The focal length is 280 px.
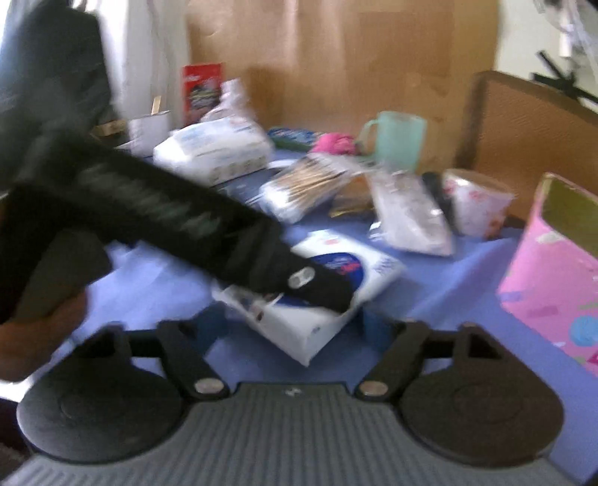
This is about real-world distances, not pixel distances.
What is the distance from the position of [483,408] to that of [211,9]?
2.787 feet

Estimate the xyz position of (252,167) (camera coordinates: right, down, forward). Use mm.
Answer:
(-52, -101, 378)

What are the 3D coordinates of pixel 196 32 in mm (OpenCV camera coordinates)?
(-261, -577, 588)

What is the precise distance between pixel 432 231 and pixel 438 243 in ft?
0.042

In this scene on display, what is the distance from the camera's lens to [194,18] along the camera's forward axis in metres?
0.564

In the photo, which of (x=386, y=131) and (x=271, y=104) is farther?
(x=271, y=104)

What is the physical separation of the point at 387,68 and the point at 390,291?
1.508 feet

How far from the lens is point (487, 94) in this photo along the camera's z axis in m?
0.341

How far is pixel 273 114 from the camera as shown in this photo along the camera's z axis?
61.6 cm

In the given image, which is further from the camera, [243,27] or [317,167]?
[243,27]

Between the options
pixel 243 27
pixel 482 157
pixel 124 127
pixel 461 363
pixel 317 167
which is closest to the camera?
pixel 461 363

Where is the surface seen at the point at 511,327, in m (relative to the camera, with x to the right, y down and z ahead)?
(0.155, 0.061, 0.142)

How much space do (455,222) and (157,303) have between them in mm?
281

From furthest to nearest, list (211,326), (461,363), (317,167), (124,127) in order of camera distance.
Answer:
(124,127)
(317,167)
(211,326)
(461,363)

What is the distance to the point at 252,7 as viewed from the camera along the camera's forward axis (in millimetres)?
490

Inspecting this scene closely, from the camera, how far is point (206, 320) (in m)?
0.101

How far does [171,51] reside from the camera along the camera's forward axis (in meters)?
0.662

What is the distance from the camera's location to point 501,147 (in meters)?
0.358

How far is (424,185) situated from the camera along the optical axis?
27.1cm

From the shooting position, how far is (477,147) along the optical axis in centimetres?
38.7

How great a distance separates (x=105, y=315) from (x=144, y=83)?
2.684 feet

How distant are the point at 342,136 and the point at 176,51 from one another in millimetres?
624

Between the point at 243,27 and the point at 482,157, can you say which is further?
the point at 243,27
